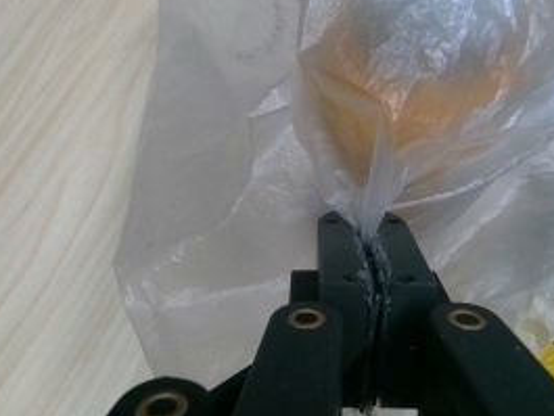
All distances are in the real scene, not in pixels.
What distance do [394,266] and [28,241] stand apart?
0.717 ft

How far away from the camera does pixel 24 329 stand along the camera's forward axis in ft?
0.750

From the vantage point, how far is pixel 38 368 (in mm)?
221

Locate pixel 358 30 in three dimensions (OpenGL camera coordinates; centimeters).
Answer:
(2.5, 5.5, -13.8)

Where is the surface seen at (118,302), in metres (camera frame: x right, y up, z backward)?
(-0.077, -0.046, -0.230)

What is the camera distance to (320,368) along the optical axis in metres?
0.061

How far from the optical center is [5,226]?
9.79 inches

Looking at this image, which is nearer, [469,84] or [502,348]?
[502,348]

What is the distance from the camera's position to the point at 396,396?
8.1 centimetres

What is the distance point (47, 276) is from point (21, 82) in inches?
4.80

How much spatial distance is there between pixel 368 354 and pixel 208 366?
5.38 inches

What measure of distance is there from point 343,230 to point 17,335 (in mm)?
192

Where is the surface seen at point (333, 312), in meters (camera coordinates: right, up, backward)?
(0.009, -0.017, -0.074)

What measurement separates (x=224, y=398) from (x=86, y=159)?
0.225m

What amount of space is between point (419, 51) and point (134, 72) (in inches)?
7.63

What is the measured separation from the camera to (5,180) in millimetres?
258

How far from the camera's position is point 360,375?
8.2cm

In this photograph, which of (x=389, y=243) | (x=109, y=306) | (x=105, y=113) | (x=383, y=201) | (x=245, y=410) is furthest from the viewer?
(x=105, y=113)

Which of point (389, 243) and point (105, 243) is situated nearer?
point (389, 243)

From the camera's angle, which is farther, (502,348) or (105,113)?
(105,113)

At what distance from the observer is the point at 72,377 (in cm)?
21.9

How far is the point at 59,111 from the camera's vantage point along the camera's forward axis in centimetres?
27.3

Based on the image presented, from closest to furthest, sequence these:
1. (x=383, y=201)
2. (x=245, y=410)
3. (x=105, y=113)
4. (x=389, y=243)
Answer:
(x=245, y=410) < (x=389, y=243) < (x=383, y=201) < (x=105, y=113)
